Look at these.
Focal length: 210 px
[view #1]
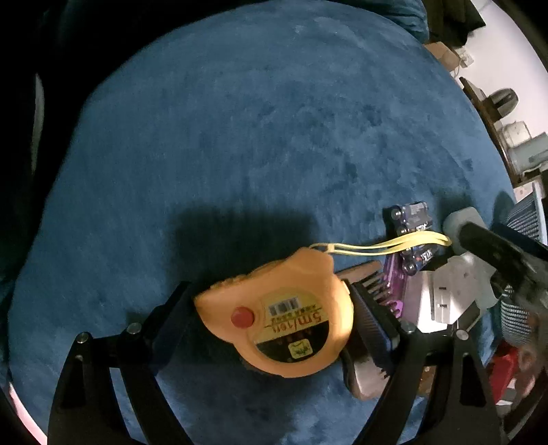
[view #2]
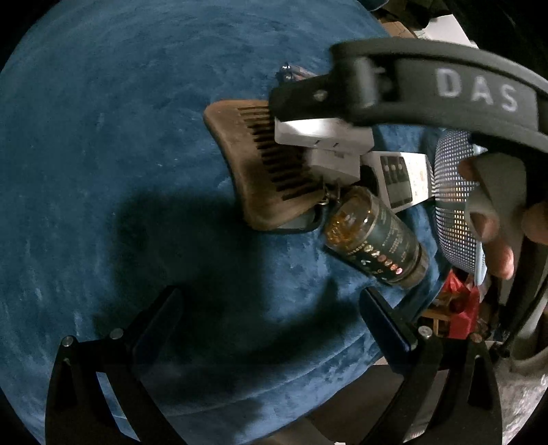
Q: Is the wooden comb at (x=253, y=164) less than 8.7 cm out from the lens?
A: No
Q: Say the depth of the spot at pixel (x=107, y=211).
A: ~9.3 cm
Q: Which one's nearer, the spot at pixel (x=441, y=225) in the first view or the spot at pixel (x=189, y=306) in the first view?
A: The spot at pixel (x=189, y=306) in the first view
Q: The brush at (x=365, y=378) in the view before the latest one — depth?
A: ~7.7 cm
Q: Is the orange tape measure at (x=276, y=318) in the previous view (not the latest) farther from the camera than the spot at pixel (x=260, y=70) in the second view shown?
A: No
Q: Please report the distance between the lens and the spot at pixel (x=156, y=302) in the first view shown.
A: ~9.2 cm
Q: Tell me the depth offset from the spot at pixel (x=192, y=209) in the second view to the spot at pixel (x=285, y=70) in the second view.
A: ~2.3 cm
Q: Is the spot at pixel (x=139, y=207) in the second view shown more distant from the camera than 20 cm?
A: No
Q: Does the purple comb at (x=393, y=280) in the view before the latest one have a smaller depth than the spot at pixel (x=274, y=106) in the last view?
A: No
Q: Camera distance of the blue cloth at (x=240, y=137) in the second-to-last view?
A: ~11.4 cm
